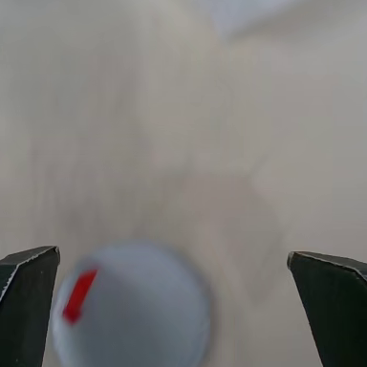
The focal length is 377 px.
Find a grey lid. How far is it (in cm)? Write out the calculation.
Location: (131, 324)
Edge pixels: (58, 295), (207, 348)
Size in pixels = sqrt((207 - 58)^2 + (348 - 295)^2) = 158 px
True size: about 5.2 cm
Depth = focal length * true size / size in pixels = 377 * 5.2 / 158 = 12.4 cm
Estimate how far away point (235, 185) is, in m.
0.14
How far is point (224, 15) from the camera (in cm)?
16.8
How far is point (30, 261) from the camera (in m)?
0.08
